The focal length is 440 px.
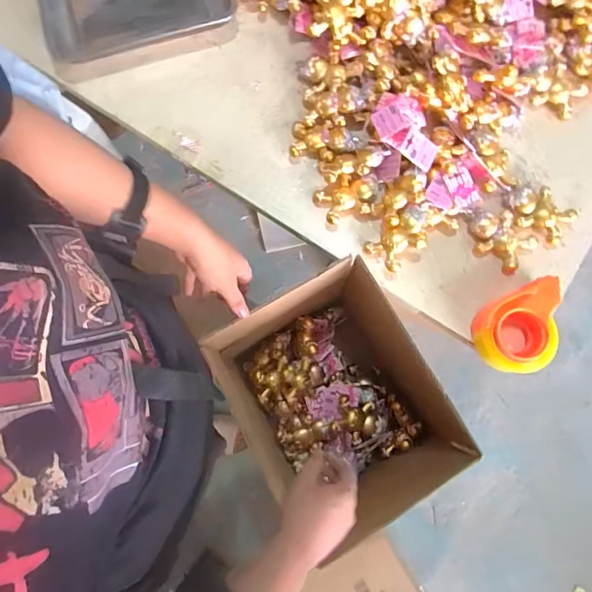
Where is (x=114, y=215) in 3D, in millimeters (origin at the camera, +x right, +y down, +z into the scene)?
(-184, -82, 447)

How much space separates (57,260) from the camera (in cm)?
26.7

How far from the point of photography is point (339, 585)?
1.07m

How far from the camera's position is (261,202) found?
2.534ft

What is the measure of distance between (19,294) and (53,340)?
0.121 feet

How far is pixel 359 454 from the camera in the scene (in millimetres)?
785

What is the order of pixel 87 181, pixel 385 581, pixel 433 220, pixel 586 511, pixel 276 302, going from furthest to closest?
pixel 586 511
pixel 385 581
pixel 433 220
pixel 276 302
pixel 87 181

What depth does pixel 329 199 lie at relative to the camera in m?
0.74

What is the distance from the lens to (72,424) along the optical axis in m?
0.25

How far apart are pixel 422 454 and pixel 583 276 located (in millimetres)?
1061

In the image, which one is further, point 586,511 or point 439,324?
point 586,511

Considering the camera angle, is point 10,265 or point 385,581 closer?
point 10,265

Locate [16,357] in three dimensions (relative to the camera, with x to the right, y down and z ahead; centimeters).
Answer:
(-14.5, 3.2, 23.1)

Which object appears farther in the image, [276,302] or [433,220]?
[433,220]

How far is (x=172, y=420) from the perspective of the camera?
380 millimetres

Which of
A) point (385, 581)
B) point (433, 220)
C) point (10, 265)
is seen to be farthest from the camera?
point (385, 581)

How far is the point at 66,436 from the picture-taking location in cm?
24.0

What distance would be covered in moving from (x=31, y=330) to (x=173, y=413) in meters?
0.17

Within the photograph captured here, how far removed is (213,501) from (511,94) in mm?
1258

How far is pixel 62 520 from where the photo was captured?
8.95 inches

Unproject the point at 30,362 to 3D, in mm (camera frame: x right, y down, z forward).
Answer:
(-143, 36, 239)

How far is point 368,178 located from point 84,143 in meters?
0.46

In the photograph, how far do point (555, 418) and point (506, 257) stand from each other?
869 millimetres
